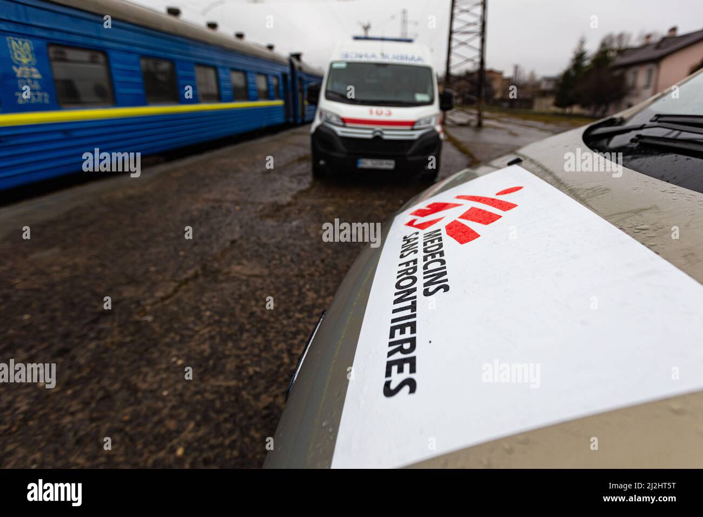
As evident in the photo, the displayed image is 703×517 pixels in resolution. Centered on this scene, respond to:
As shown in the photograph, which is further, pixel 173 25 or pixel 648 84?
pixel 648 84

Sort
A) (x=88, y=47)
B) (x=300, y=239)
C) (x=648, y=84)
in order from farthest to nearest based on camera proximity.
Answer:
1. (x=648, y=84)
2. (x=88, y=47)
3. (x=300, y=239)

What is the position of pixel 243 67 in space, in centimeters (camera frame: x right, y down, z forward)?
(-319, -565, 1144)

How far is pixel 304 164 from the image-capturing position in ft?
27.7

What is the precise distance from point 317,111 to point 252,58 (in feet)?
23.8

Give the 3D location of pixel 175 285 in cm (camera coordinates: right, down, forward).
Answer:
(-144, 22, 315)

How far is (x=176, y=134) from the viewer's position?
8555 millimetres

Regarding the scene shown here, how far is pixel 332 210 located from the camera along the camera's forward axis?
17.4ft

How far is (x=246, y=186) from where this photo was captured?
6.56m

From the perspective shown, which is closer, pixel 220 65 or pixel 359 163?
pixel 359 163

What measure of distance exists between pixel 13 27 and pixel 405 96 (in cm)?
546

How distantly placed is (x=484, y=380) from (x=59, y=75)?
7382 millimetres

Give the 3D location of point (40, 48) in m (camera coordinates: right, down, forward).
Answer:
(-4.32, -2.92, 5.38)

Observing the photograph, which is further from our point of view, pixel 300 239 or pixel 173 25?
pixel 173 25

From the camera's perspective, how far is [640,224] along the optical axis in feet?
3.05

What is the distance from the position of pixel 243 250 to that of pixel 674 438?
3738 millimetres

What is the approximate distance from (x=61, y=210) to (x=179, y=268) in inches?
111

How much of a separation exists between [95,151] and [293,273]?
17.1 ft

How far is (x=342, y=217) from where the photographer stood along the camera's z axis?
16.5ft

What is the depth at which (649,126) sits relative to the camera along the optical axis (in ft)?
5.49

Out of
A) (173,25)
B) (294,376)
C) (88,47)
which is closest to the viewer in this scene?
(294,376)

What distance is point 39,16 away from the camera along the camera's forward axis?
531 centimetres

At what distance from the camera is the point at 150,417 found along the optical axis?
6.16 feet
